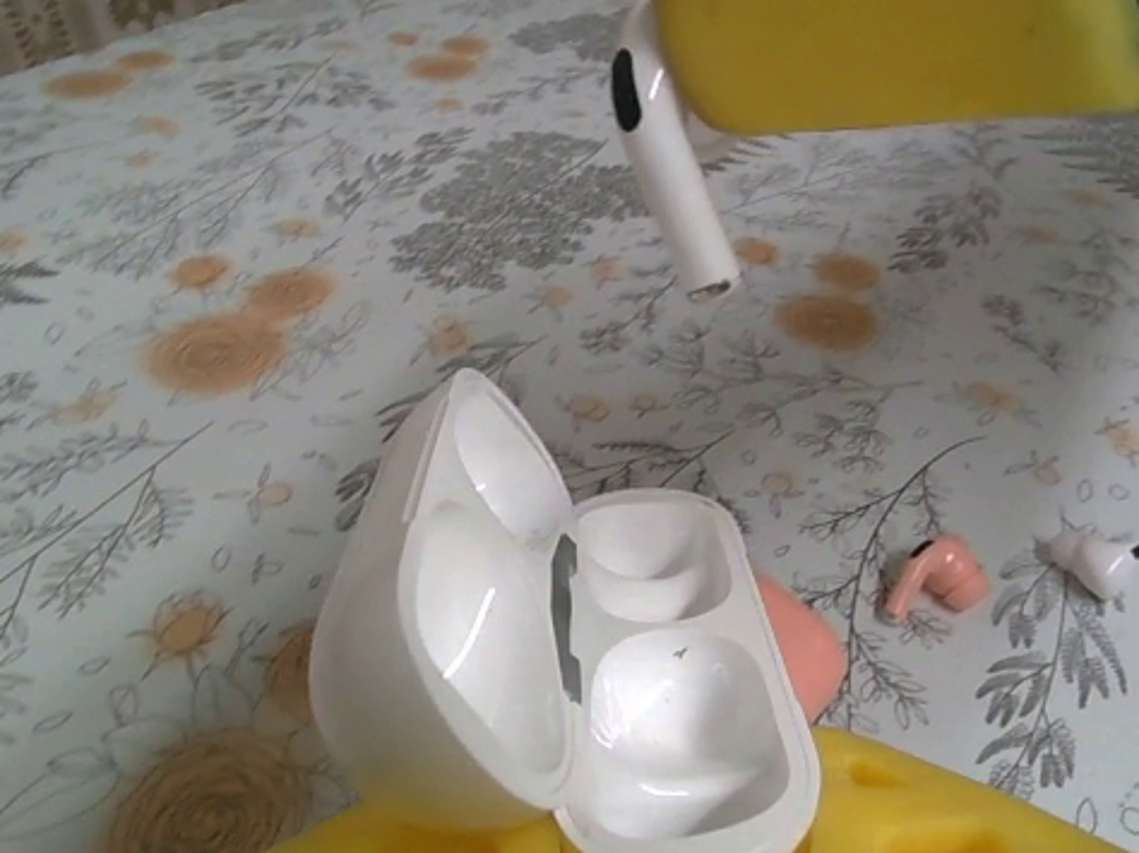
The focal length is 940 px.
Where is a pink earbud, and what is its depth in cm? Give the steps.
Location: (938, 568)
Edge pixels: (930, 540), (937, 600)
Size in the image = √((937 - 930)² + (600 - 540)²) = 60 px
True size ≈ 1.7 cm
Distance from the camera = focal length × true size / size in the image = 940 × 1.7 / 60 = 26.6 cm
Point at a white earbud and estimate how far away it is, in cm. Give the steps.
Location: (654, 123)
Edge pixels: (626, 20), (731, 283)
Size in the image = √((731 - 626)² + (283 - 20)²) = 283 px
True size ≈ 2.7 cm
Distance from the camera = focal length × true size / size in the image = 940 × 2.7 / 283 = 9.0 cm
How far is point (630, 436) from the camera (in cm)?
30.2
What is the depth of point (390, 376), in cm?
31.6
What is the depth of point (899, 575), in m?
0.253
